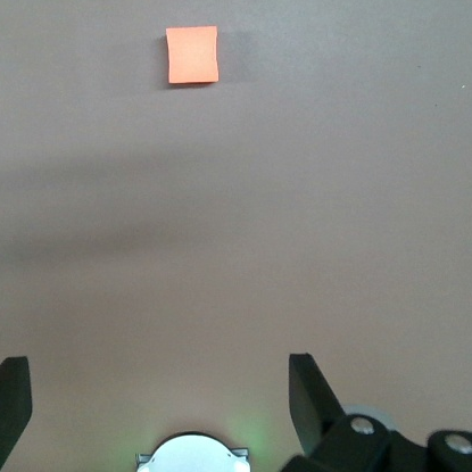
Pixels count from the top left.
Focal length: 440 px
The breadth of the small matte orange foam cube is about 0.056 m.
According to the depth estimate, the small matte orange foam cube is 0.528 m from the camera.
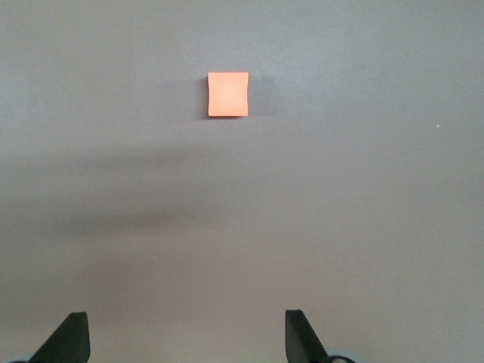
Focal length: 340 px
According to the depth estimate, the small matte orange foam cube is 0.502 m from the camera.
